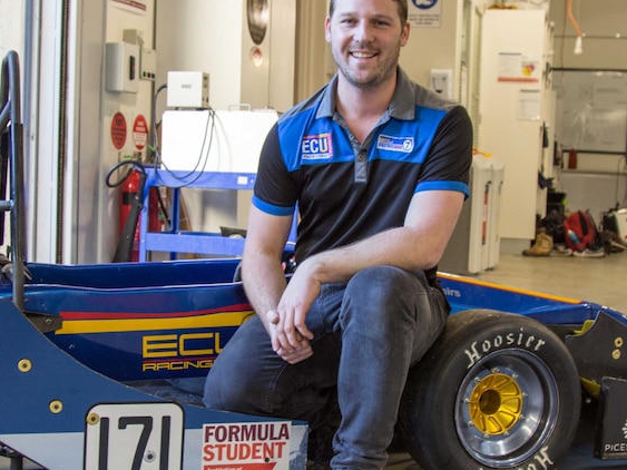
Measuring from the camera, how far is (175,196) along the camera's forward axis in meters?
5.61

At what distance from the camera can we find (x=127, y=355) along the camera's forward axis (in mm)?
2538

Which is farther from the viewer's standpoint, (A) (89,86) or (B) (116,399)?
(A) (89,86)

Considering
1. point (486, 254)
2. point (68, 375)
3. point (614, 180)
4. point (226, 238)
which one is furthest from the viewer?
point (614, 180)

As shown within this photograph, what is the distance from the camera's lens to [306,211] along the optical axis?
2.70m

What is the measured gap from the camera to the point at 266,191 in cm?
268

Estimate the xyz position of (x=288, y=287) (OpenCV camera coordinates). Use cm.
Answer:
(-6, 13, 241)

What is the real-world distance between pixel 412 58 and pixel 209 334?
7.52 meters

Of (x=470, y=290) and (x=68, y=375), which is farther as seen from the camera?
(x=470, y=290)

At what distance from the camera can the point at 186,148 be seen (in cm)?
543

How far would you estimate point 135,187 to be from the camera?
5654mm

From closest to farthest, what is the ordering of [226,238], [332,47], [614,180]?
[332,47]
[226,238]
[614,180]

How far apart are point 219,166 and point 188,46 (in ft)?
3.80

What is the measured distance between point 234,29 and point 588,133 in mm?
10954

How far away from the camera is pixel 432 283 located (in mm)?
2675

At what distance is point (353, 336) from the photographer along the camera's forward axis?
7.58 feet

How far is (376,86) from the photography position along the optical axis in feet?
8.62

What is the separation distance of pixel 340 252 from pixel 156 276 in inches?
29.9

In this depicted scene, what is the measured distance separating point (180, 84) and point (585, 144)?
1154 centimetres

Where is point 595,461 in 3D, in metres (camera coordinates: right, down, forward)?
(0.86, 0.69, 3.07)

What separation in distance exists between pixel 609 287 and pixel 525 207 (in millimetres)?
3288

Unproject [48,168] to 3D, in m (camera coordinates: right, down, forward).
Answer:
(-1.37, -0.34, 5.24)

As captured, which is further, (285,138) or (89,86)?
(89,86)
